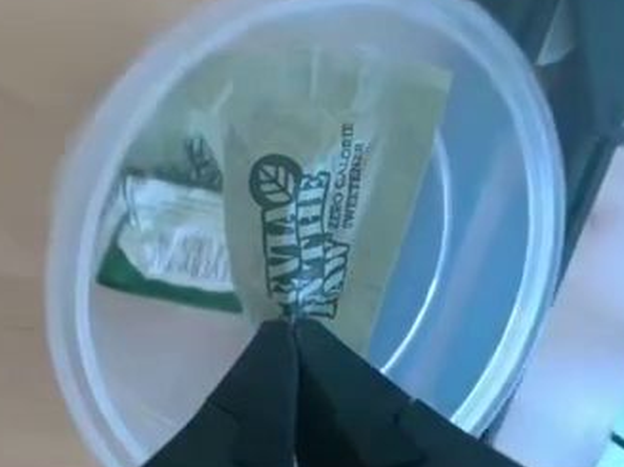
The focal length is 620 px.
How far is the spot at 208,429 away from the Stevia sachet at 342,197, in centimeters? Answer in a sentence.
Measured point to point, the spot at 208,429 and the Stevia sachet at 342,197 are 7.3 cm apart.
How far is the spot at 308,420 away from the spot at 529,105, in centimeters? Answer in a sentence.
Measured point to point, the spot at 308,420 and the spot at 529,105 are 8.6 cm apart.
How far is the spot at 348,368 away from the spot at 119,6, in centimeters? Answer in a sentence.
Measured point to point, the spot at 348,368 and the spot at 119,6 are 12.6 cm apart.
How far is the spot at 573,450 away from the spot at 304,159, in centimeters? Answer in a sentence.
Measured point to point, the spot at 573,450 and the spot at 304,159 are 25.5 cm apart.
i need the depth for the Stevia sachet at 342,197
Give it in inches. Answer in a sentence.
The Stevia sachet at 342,197 is at a depth of 5.1 in.
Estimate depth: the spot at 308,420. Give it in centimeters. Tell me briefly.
The depth of the spot at 308,420 is 8.0 cm.
